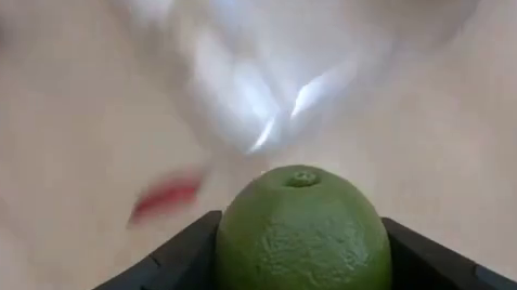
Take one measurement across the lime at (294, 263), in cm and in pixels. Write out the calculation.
Physical size ≈ 4.2 cm
Opposite edges: (216, 263), (390, 263)
Apparent size = 390 - 216 = 174 px
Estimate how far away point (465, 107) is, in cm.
28.1
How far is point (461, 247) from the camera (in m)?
0.267
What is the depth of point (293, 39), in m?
0.282
